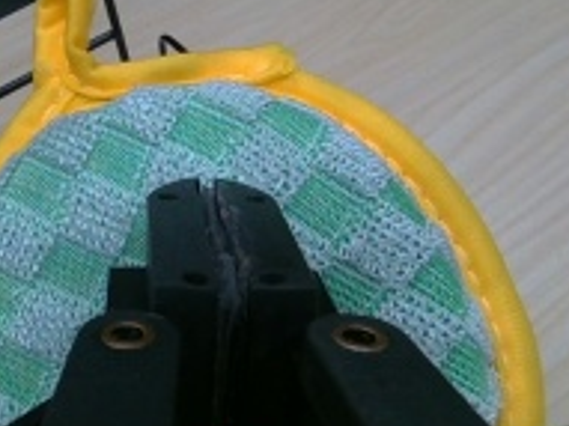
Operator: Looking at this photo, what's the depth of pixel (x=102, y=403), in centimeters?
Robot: Somewhere near 6 centimeters.
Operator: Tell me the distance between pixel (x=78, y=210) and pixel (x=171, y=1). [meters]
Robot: roughly 0.30 meters
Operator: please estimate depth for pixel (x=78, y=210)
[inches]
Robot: That's 5 inches.
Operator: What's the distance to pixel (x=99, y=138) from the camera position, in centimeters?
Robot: I'd estimate 12 centimeters.
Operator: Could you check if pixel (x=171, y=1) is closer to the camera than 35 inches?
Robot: yes
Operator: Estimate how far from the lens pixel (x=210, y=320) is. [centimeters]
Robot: It's roughly 8 centimeters from the lens.
